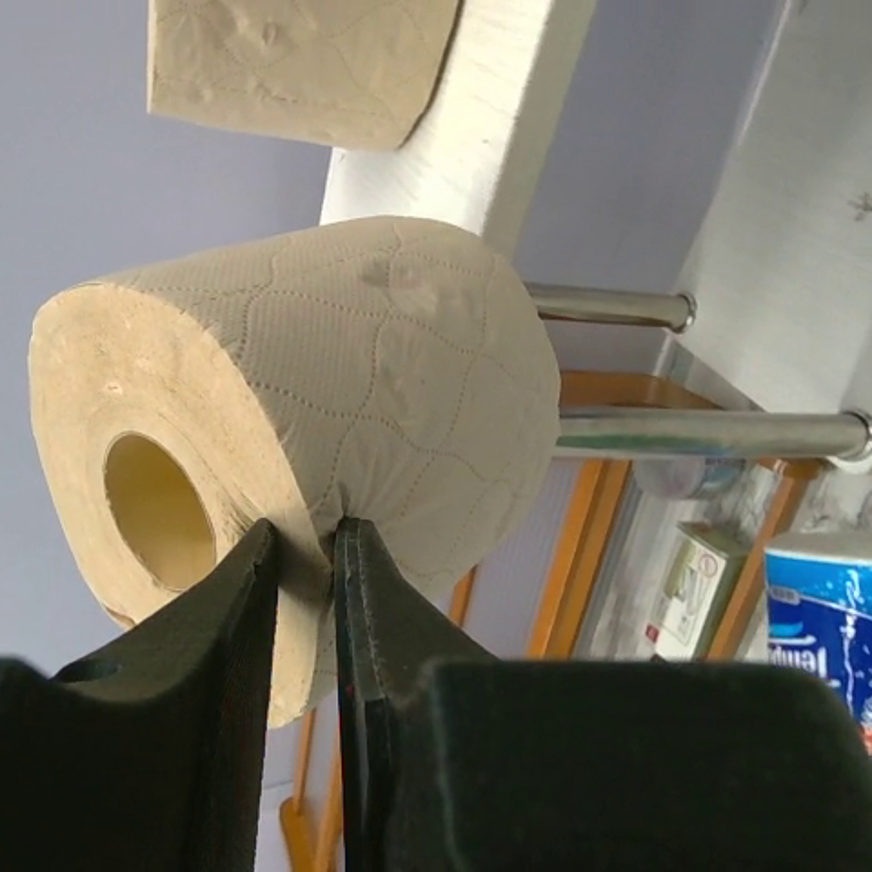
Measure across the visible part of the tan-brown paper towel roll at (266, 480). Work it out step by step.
Physical span ≈ 13.9 cm
Edges: (66, 534), (556, 403)
Apparent span = √((556 - 66)² + (534 - 403)²) = 507 px
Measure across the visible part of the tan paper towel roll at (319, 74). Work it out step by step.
Physical span ≈ 11.0 cm
Edges: (148, 74), (438, 74)
Apparent span = 438 - 148 = 290 px
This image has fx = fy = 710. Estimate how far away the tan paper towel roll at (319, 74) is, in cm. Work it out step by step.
Distance = focal length × physical span / apparent span = 710 × 11.0 / 290 = 26.9 cm
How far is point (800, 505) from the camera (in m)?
0.51
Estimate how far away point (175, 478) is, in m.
0.18
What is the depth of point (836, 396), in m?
0.42
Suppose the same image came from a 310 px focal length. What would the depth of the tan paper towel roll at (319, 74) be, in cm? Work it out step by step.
Distance = focal length × physical span / apparent span = 310 × 11.0 / 290 = 11.8 cm
